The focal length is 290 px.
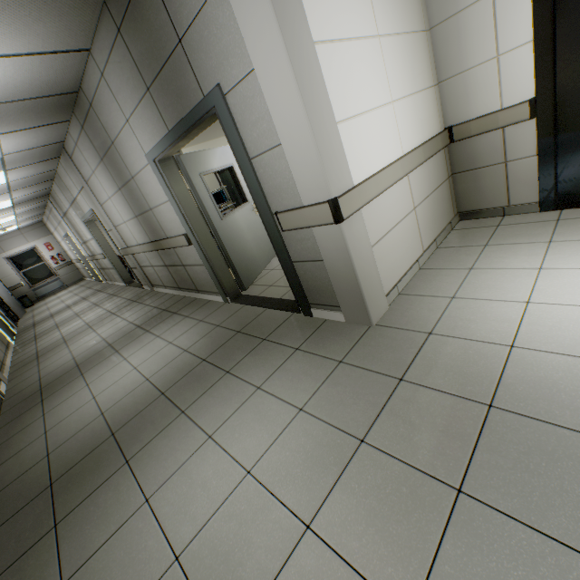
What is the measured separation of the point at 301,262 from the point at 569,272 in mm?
2094

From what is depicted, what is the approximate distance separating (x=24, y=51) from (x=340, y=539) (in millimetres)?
4590

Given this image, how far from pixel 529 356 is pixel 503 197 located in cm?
245

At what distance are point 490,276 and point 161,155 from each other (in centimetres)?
364

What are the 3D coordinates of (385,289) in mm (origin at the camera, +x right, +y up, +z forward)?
(888, 4, 2693)

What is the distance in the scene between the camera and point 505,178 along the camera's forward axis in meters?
3.26

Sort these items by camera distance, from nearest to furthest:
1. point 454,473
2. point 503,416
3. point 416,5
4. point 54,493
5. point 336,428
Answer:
point 454,473
point 503,416
point 336,428
point 54,493
point 416,5

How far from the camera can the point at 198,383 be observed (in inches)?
109

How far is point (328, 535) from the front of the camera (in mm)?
1315

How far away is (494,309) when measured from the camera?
216cm

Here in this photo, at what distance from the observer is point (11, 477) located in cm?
260

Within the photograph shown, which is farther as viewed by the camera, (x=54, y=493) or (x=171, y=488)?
(x=54, y=493)

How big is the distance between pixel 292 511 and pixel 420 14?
4274mm

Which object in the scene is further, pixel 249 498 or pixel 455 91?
pixel 455 91

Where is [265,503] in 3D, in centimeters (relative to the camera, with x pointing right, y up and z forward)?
(-13, -114, 154)

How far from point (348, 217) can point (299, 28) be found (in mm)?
1202

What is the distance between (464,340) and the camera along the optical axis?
6.60 feet

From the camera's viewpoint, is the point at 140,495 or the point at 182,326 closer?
the point at 140,495

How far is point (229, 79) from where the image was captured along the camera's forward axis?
2.15 metres

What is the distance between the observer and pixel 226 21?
191 cm

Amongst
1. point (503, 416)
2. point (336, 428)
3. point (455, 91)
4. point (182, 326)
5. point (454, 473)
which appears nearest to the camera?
point (454, 473)

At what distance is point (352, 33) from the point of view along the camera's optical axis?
7.16ft

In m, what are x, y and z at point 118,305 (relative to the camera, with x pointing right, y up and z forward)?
(-4.13, -0.38, 6.98)
